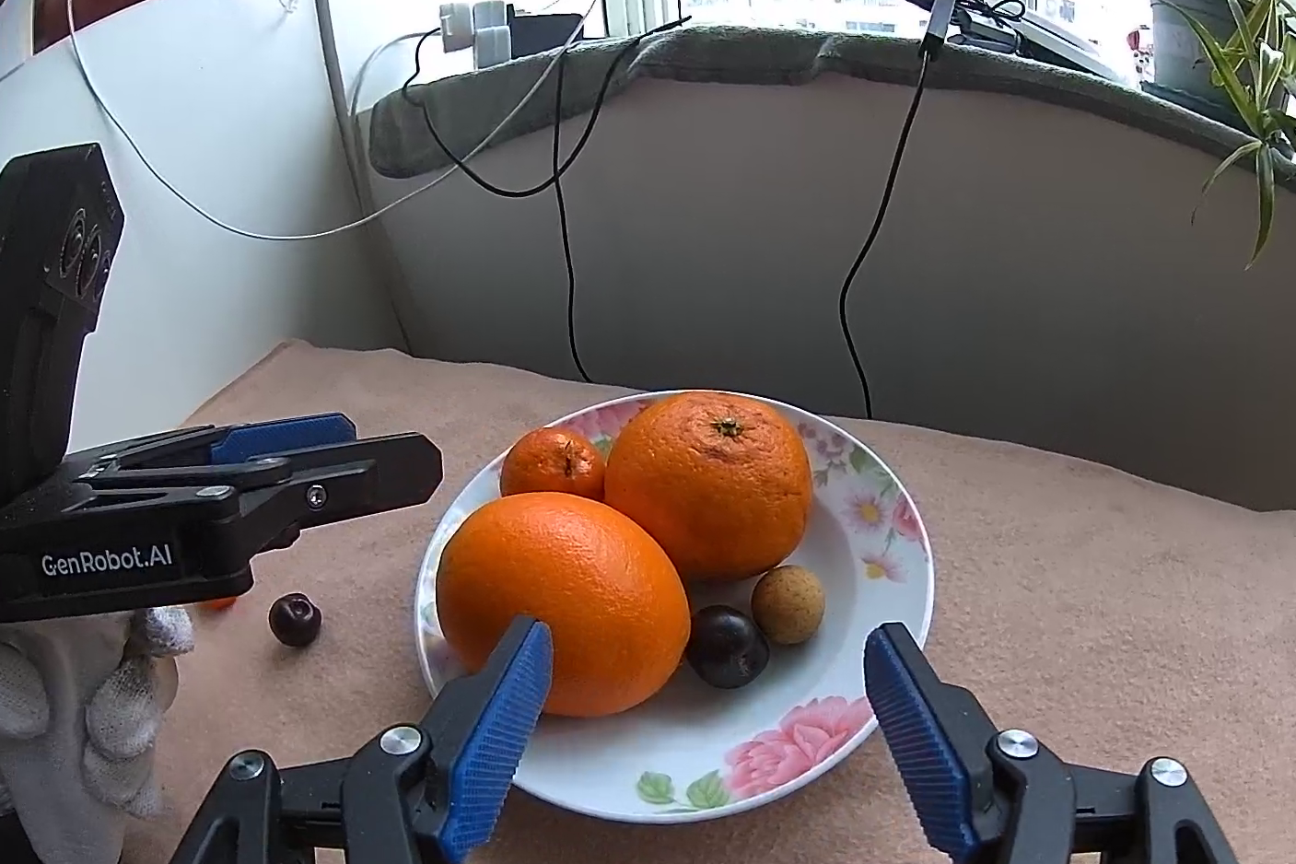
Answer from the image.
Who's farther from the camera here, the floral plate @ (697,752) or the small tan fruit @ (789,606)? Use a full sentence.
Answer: Seen from the camera, of the floral plate @ (697,752) and the small tan fruit @ (789,606) the further one is the small tan fruit.
